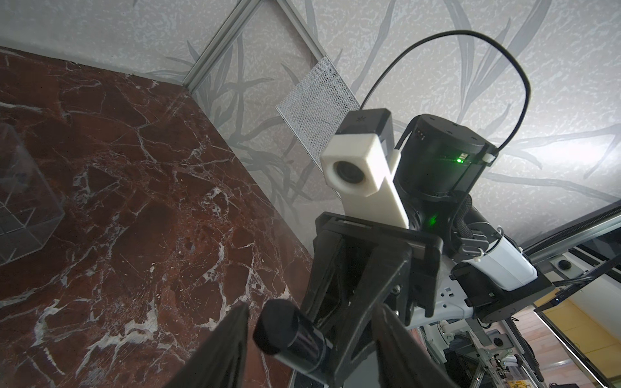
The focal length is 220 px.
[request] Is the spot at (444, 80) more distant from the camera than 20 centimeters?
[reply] Yes
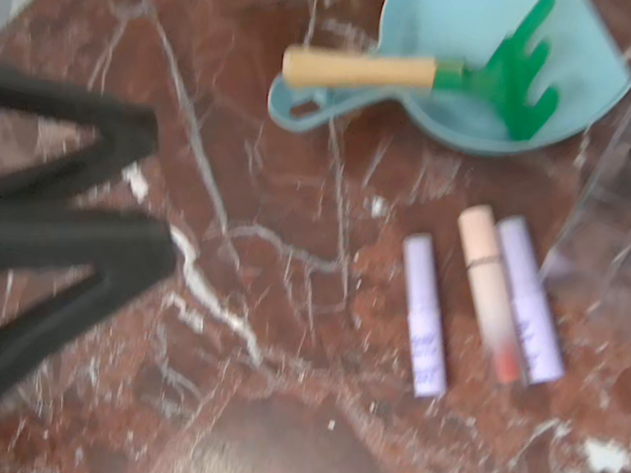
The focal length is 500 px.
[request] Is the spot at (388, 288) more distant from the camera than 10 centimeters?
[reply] Yes
